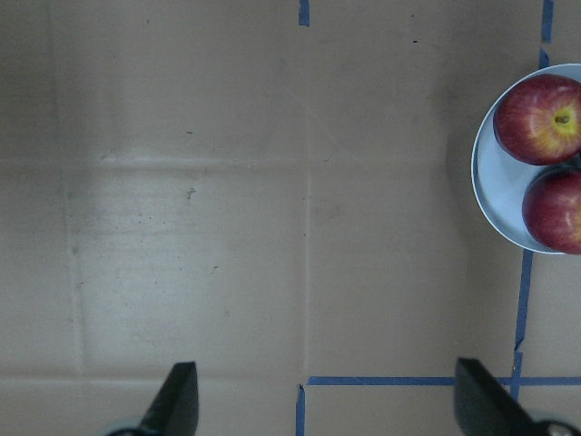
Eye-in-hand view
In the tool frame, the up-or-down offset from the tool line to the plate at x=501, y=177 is 7 cm up.
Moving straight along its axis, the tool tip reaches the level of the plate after 26 cm.
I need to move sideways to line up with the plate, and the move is 20 cm right.
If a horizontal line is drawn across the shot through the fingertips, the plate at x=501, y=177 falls above it.
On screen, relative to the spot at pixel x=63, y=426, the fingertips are higher.
